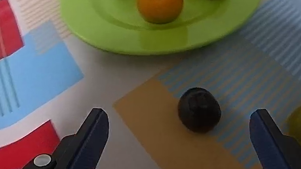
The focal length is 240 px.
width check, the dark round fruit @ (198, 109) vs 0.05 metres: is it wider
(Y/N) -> N
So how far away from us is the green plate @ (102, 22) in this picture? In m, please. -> 0.219
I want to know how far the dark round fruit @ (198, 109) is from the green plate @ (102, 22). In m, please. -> 0.127
